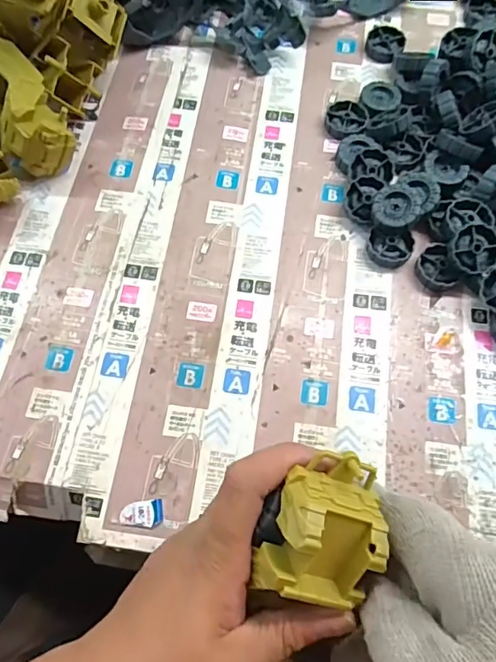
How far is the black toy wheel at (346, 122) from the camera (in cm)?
48.0
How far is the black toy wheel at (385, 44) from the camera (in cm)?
51.6
